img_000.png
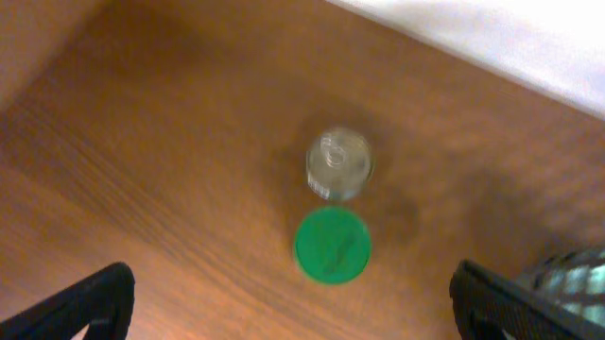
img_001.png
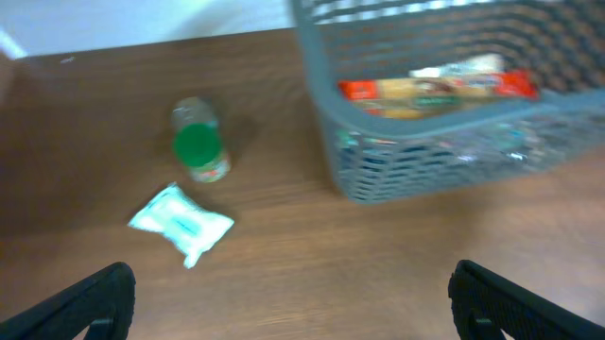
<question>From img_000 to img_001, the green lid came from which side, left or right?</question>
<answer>right</answer>
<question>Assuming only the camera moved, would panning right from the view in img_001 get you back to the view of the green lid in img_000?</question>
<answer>no</answer>
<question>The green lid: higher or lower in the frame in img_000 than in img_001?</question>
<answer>lower</answer>
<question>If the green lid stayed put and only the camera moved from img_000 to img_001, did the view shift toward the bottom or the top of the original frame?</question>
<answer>the bottom</answer>
